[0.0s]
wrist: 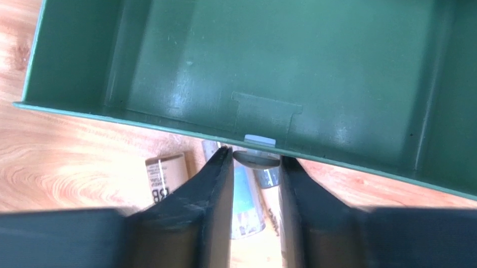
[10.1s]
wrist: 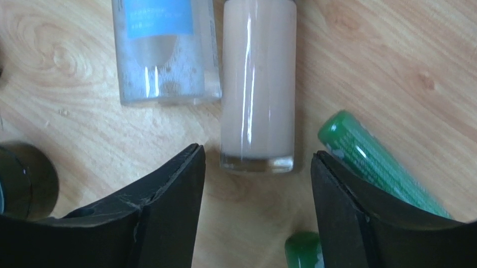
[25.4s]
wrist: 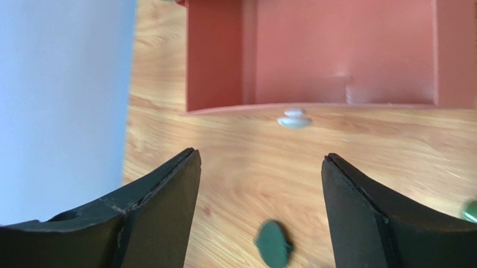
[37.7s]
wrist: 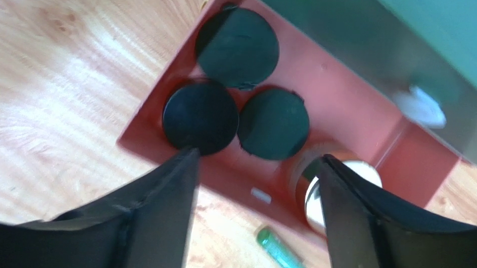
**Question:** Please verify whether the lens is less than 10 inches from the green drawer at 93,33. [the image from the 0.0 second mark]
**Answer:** yep

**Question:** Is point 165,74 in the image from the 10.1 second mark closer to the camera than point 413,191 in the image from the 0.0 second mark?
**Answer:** yep

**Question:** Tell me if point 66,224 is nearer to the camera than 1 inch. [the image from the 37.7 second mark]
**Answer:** nope

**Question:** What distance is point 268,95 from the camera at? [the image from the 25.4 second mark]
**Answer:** 10.5 inches

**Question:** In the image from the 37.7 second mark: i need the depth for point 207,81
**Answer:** 7.9 inches

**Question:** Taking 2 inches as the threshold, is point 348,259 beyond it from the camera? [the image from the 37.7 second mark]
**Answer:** yep

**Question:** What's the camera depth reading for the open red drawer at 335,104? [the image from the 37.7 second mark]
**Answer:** 9.5 inches

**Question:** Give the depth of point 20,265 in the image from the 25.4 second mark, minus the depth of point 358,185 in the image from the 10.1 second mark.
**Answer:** -2.0 inches

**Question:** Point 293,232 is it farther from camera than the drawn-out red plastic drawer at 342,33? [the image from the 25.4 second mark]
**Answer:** yep

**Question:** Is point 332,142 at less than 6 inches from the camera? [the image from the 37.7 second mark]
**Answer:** nope

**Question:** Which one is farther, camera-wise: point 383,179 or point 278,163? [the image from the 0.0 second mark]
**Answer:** point 383,179

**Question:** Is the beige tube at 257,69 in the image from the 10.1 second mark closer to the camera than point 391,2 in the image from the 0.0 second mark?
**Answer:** yep

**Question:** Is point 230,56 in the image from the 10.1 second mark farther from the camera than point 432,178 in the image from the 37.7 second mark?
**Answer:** nope

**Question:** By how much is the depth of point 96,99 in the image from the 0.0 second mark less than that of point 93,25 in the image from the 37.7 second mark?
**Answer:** 3.7 inches

